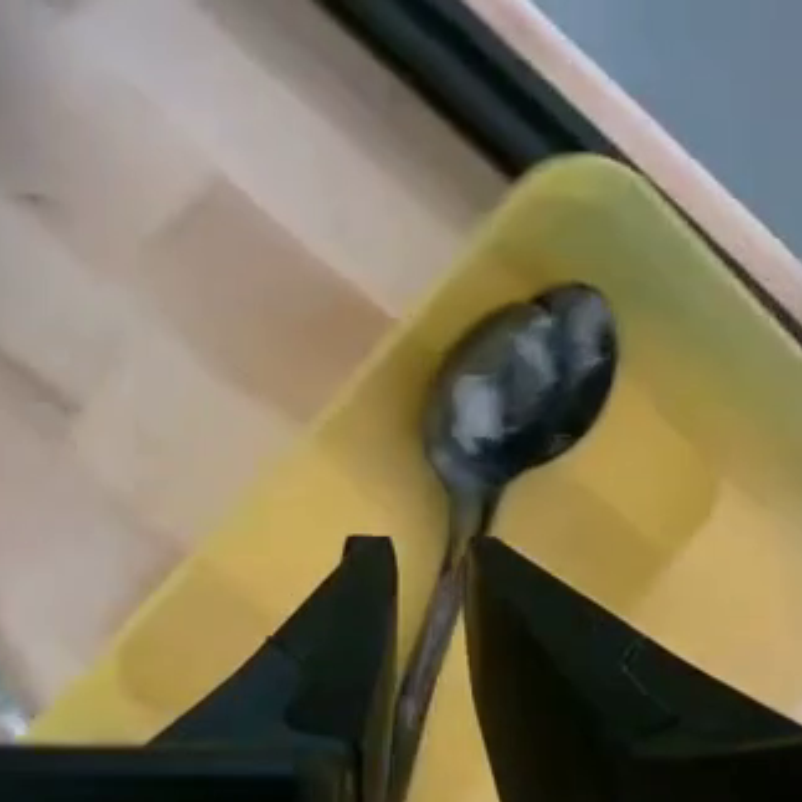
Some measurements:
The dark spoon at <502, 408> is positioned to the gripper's right.
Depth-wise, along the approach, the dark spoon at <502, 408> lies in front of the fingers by four inches.
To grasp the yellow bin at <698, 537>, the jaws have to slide right.
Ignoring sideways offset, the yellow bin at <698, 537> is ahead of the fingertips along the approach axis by five inches.
